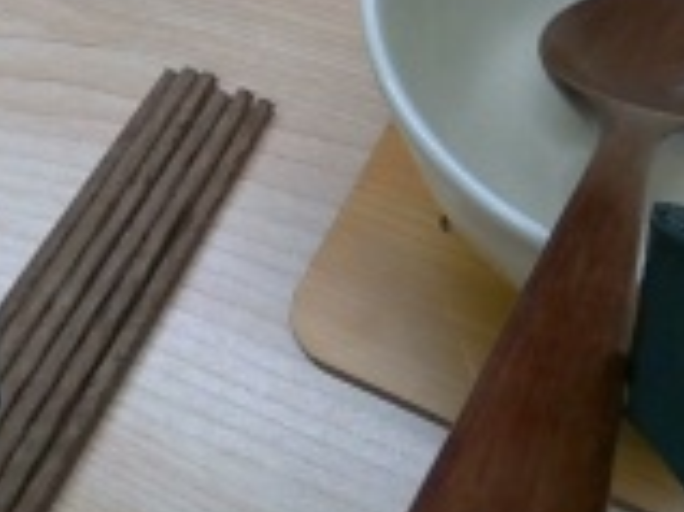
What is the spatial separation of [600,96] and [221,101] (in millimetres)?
95

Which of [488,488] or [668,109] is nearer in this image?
[488,488]

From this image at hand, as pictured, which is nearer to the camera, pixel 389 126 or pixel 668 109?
pixel 668 109

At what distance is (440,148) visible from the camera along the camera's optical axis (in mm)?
140

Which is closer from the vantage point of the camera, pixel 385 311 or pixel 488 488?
pixel 488 488

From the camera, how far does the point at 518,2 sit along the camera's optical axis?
19.9 centimetres

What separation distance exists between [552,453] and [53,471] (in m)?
0.14

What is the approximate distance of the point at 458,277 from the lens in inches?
7.98

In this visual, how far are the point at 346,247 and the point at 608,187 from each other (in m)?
0.10

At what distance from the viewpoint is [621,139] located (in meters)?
0.14

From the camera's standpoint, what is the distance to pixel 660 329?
9.4cm

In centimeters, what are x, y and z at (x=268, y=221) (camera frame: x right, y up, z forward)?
(-1.7, 0.8, 21.8)

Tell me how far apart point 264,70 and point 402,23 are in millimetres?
81

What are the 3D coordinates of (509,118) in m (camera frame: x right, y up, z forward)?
(0.035, 0.029, 0.201)

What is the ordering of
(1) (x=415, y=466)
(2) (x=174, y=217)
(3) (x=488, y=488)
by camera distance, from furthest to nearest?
(2) (x=174, y=217)
(1) (x=415, y=466)
(3) (x=488, y=488)

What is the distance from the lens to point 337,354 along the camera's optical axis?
0.20m

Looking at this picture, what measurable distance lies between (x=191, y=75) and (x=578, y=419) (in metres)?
0.18

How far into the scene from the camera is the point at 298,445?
0.19 meters

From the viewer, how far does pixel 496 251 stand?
15.3 cm

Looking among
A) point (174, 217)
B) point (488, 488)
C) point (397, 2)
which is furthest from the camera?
point (174, 217)

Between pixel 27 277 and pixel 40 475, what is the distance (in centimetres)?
4.7

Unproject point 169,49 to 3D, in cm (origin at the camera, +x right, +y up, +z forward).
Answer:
(-4.6, 5.5, 24.5)

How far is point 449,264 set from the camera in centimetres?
20.4
